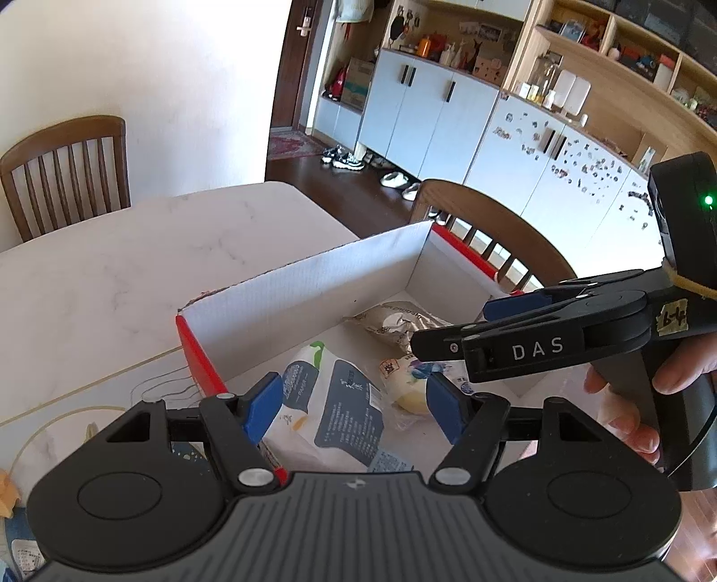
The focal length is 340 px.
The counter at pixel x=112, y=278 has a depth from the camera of 33.3 centimetres.
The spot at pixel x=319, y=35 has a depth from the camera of 216.3 centimetres.
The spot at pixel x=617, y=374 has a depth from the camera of 14.0 centimetres.
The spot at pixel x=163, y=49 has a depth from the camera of 67.3 centimetres.
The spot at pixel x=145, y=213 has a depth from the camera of 42.6 centimetres.
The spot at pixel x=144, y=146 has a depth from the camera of 86.1 centimetres.
